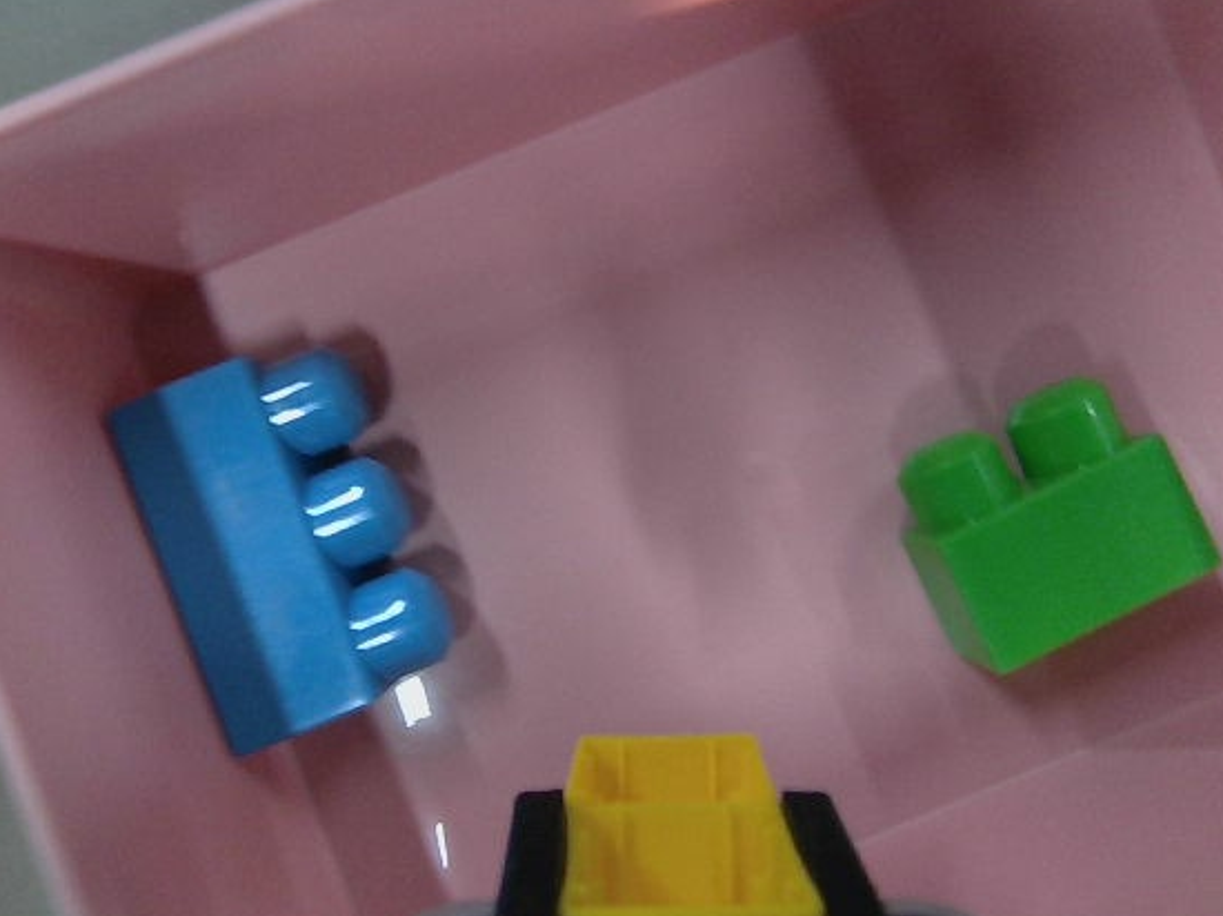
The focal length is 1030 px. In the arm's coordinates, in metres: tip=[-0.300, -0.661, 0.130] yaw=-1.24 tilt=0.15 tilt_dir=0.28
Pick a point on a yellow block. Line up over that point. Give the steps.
Yellow block: pixel (670, 848)
Where the gripper would land: (649, 696)
Offset right in the image ≈ -0.004 m
Offset up in the image ≈ 0.008 m (as if seen from straight overhead; perspective puts the point's pixel below the landing spot)
Image right, in the arm's axes = (cos(yaw), sin(yaw)) = (cos(-1.24), sin(-1.24)) = (0.325, -0.946)
Image up, in the arm's axes = (-sin(yaw), cos(yaw)) = (0.946, 0.325)
Move = offset right × image right + offset up × image up = -0.004 × (0.325, -0.946) + 0.008 × (0.946, 0.325) = (0.006, 0.006) m
Target = tip + move = (-0.300, -0.661) + (0.006, 0.006) = (-0.294, -0.655) m
Distance to move = √(0.006² + 0.006²) = 0.008 m
Lined up already (within 0.02 m)? 0.008 < 0.02, so yes
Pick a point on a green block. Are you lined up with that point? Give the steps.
Green block: pixel (1030, 563)
Where the gripper would land: (649, 696)
Offset right in the image ≈ 0.094 m
Offset up in the image ≈ 0.037 m
Image right, in the arm's axes = (cos(yaw), sin(yaw)) = (cos(-1.24), sin(-1.24)) = (0.325, -0.946)
Image up, in the arm's axes = (-sin(yaw), cos(yaw)) = (0.946, 0.325)
Move = offset right × image right + offset up × image up = 0.094 × (0.325, -0.946) + 0.037 × (0.946, 0.325) = (0.066, -0.077) m
Target = tip + move = (-0.300, -0.661) + (0.066, -0.077) = (-0.234, -0.738) m
Distance to move = √(0.066² + (-0.077)²) = 0.101 m
Lined up (within 0.02 m)? 0.101 ≥ 0.02, so no
